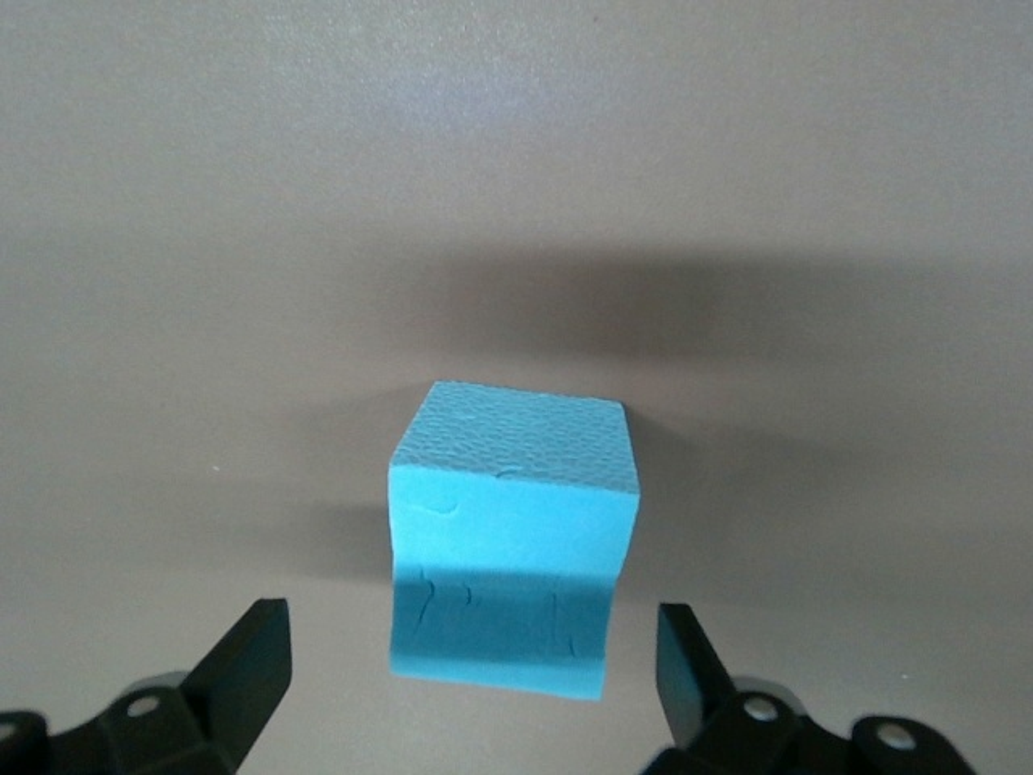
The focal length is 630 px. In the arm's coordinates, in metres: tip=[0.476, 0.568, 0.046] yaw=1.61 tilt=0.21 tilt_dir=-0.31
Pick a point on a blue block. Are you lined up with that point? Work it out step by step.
Blue block: at (514, 483)
Spot straight below the gripper: (479, 616)
Gap right in the image ≈ 0.010 m
Gap up in the image ≈ 0.040 m
Image right, in the arm's axes = (cos(yaw), sin(yaw)) = (cos(1.61), sin(1.61)) = (-0.039, 0.999)
Image up, in the arm's axes = (-sin(yaw), cos(yaw)) = (-0.999, -0.039)
Move = gap right × image right + gap up × image up = 0.010 × (-0.039, 0.999) + 0.040 × (-0.999, -0.039) = (-0.040, 0.008) m
Goal = tip + move = (0.476, 0.568) + (-0.040, 0.008) = (0.436, 0.576) m
Distance to move = √((-0.040)² + 0.008²) = 0.041 m
Lined up (within 0.02 m)? 0.041 ≥ 0.02, so no
